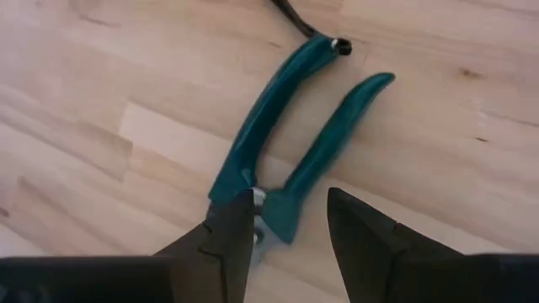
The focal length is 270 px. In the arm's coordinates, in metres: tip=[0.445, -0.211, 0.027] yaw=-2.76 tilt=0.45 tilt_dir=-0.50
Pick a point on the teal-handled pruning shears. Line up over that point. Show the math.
Teal-handled pruning shears: at (325, 149)
Spot straight below the gripper: (302, 191)
Offset right in the picture: about 0.011 m
Offset up in the picture: about 0.020 m
Picture right, in the arm's axes = (cos(yaw), sin(yaw)) = (cos(-2.76), sin(-2.76)) = (-0.928, -0.372)
Picture up, in the arm's axes = (-sin(yaw), cos(yaw)) = (0.372, -0.928)
Move = offset right * picture right + offset up * picture up = 0.011 * (-0.928, -0.372) + 0.020 * (0.372, -0.928) = (-0.003, -0.023) m
New position = tip + move = (0.445, -0.211) + (-0.003, -0.023) = (0.442, -0.234) m
Length of the move = sqrt((-0.003)^2 + (-0.023)^2) = 0.023 m
Lined up before moving (within 0.02 m)? 0.023 >= 0.02, so no
